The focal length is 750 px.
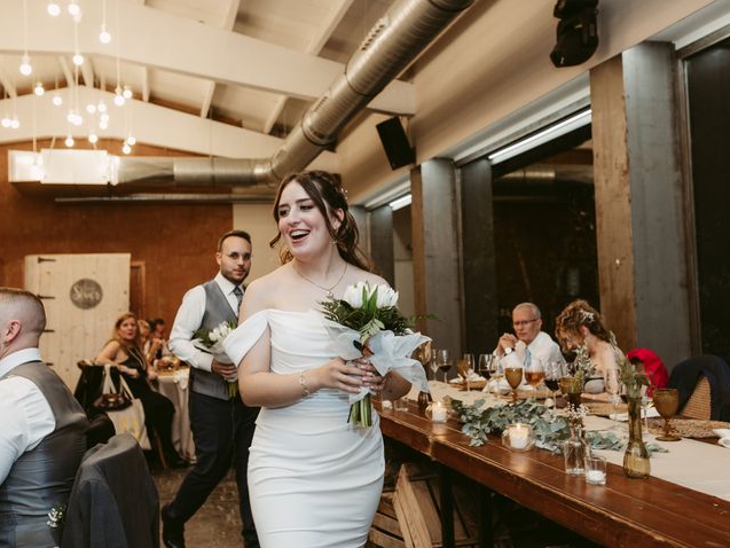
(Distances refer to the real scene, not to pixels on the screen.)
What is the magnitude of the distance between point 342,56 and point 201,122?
12.6ft

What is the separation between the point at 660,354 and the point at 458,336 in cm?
378

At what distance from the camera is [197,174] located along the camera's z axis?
424 inches

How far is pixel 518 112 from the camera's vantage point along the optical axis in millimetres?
6233

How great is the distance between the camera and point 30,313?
87.7 inches

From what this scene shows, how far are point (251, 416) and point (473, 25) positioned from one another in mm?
4616

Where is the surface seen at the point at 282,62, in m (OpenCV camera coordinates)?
(-0.90, -2.32, 8.16)

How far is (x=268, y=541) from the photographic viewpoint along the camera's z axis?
1.91 metres

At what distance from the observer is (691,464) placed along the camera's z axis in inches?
83.4

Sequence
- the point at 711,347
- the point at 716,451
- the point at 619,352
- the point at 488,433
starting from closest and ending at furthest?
1. the point at 619,352
2. the point at 716,451
3. the point at 488,433
4. the point at 711,347

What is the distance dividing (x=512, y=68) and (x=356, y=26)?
8.34 ft

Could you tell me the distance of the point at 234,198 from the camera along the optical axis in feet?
41.3

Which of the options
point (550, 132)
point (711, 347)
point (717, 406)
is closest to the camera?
point (717, 406)

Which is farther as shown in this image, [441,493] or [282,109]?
[282,109]

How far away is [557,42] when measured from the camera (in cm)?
492

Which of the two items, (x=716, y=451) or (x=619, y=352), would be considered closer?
(x=619, y=352)

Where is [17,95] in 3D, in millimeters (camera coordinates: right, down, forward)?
(-5484, -2815, 11778)

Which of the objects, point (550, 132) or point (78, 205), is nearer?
point (550, 132)

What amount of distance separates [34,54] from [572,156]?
21.0 ft

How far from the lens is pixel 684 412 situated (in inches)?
139

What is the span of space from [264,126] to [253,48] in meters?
4.54

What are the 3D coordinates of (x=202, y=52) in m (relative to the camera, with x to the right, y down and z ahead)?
(-1.73, -2.36, 7.95)

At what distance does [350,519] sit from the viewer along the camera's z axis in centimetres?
201
